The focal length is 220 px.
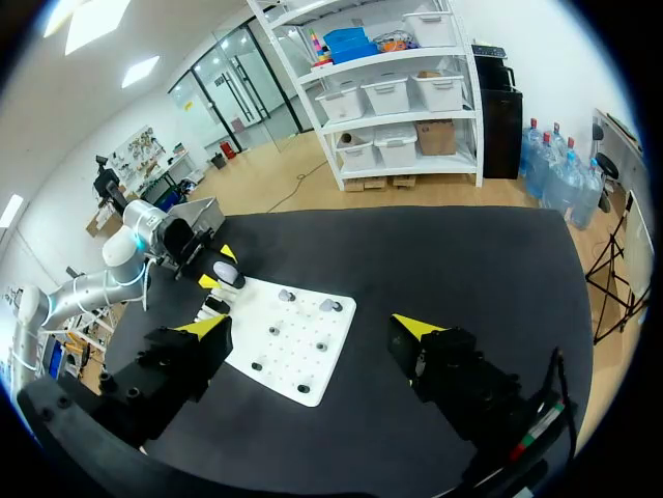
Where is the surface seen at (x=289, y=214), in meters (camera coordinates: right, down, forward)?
(-0.065, -0.064, 0.508)

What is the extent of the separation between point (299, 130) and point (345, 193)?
238.0cm

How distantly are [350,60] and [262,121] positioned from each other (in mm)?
2805

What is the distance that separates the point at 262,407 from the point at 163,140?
17.454ft

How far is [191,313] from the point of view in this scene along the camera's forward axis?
0.403 meters

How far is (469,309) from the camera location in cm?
21.7

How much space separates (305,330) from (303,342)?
0.019m

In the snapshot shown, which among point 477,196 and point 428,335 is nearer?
point 428,335

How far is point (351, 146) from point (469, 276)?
1.409m

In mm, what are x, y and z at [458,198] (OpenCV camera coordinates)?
(983, -301, 1284)

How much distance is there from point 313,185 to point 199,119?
3885 mm

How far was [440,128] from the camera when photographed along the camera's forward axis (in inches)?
48.42

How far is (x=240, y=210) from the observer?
238.9cm

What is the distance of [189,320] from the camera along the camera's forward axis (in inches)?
15.49

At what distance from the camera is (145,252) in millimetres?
400

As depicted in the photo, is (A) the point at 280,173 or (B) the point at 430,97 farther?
(A) the point at 280,173

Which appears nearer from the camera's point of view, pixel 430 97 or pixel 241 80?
pixel 430 97

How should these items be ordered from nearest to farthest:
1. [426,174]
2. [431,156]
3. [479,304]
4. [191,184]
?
[479,304]
[431,156]
[426,174]
[191,184]

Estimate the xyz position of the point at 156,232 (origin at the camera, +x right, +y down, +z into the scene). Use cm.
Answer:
(-31.0, -1.7, 34.1)

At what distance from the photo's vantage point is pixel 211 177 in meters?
3.854

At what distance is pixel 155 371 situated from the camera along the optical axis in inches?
1.83

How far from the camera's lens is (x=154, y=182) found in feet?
10.629

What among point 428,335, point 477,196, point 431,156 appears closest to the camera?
point 428,335
